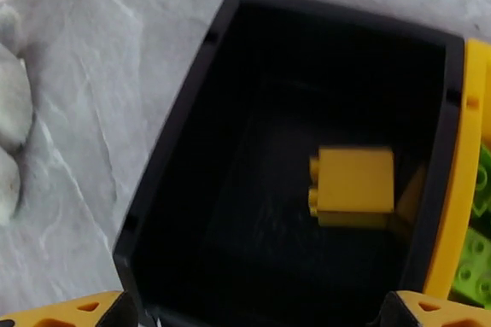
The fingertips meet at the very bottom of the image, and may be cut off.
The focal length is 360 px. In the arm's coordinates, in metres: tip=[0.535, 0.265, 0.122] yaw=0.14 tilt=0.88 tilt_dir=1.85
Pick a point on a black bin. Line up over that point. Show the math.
Black bin: pixel (228, 266)
Going straight down, the gripper lands at: (291, 293)
Gap right in the picture ≈ -0.036 m
Gap up in the picture ≈ 0.016 m
Picture right, in the arm's axes = (cos(yaw), sin(yaw)) = (cos(0.14), sin(0.14)) = (0.990, 0.140)
Picture up, in the arm's axes = (-sin(yaw), cos(yaw)) = (-0.140, 0.990)
Move = gap right × picture right + gap up × picture up = -0.036 × (0.990, 0.140) + 0.016 × (-0.140, 0.990) = (-0.038, 0.011) m
Goal = tip + move = (0.535, 0.265) + (-0.038, 0.011) = (0.497, 0.276) m
Length of the move = √((-0.038)² + 0.011²) = 0.040 m
Lined up already (within 0.02 m)? 0.040 ≥ 0.02, so no
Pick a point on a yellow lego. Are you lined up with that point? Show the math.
Yellow lego: pixel (351, 194)
Going straight down, the gripper lands at: (291, 293)
Gap right in the picture ≈ 0.033 m
Gap up in the picture ≈ 0.049 m
Picture right, in the arm's axes = (cos(yaw), sin(yaw)) = (cos(0.14), sin(0.14)) = (0.990, 0.140)
Picture up, in the arm's axes = (-sin(yaw), cos(yaw)) = (-0.140, 0.990)
Move = gap right × picture right + gap up × picture up = 0.033 × (0.990, 0.140) + 0.049 × (-0.140, 0.990) = (0.026, 0.053) m
Goal = tip + move = (0.535, 0.265) + (0.026, 0.053) = (0.561, 0.318) m
Length of the move = √(0.026² + 0.053²) = 0.059 m
Lined up (within 0.02 m)? 0.059 ≥ 0.02, so no
